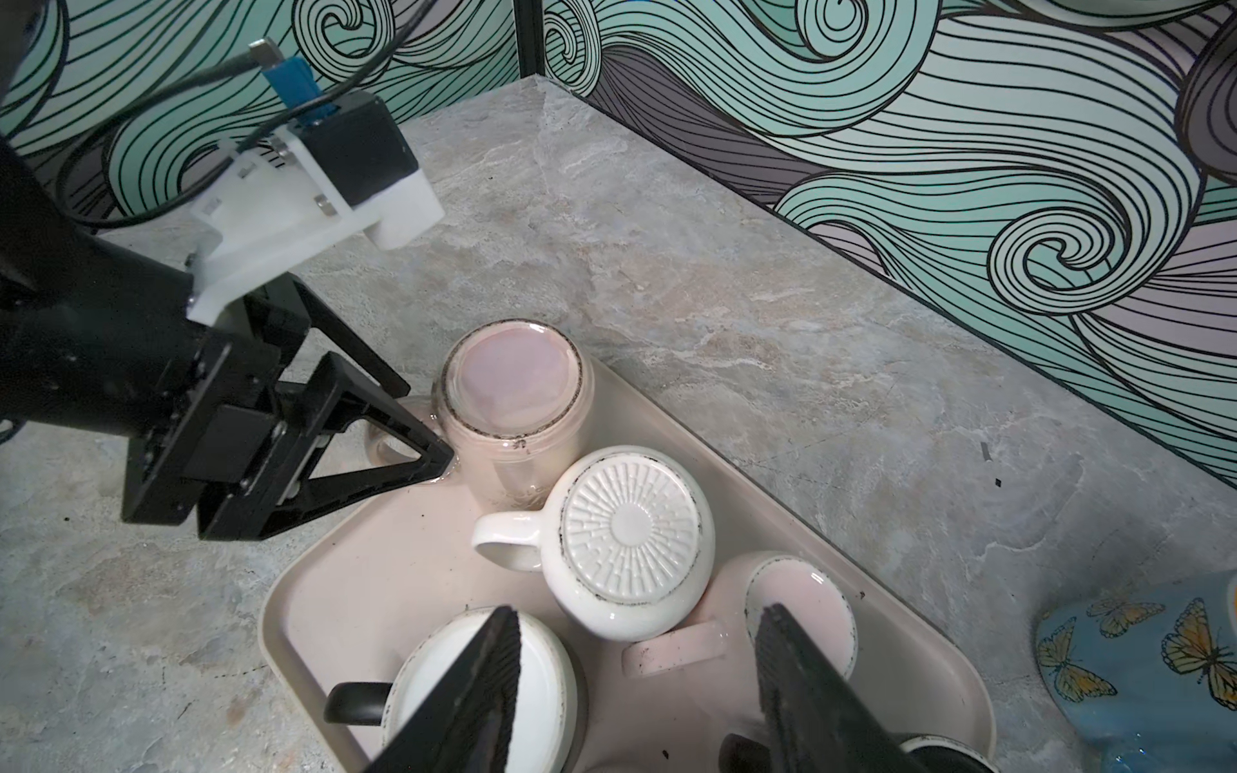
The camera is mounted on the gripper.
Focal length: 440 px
[INFO] straight-line distance the pink tray seen at x=393, y=572 to the mug seen at x=616, y=540: 6.3 in
[INFO] far object the pink tray seen at x=393, y=572 vs the mug seen at x=616, y=540: the pink tray
[INFO] the mug seen at x=616, y=540 width, estimated: 3.5 in
